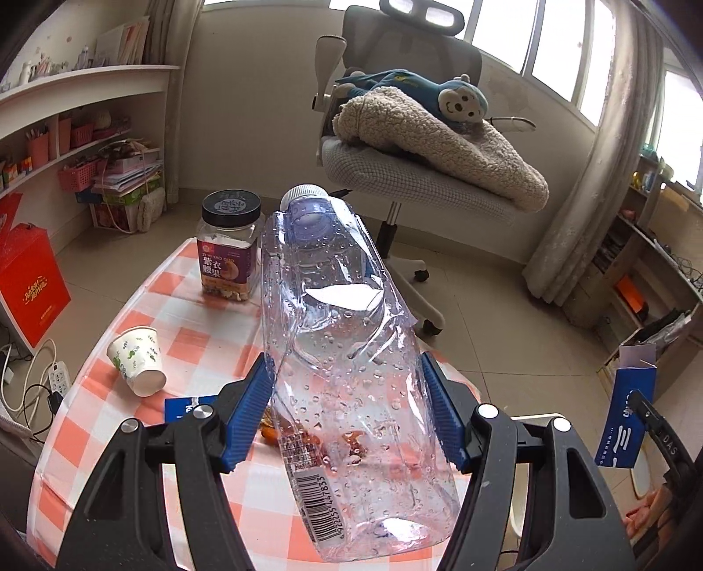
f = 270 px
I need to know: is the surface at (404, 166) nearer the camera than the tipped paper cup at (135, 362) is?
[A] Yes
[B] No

[B]

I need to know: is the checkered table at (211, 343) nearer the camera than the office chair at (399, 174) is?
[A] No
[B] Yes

[B]

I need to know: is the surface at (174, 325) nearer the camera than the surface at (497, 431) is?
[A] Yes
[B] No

[B]

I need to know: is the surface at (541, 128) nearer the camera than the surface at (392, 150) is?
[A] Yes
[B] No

[B]

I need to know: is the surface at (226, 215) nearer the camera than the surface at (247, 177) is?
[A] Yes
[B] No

[A]

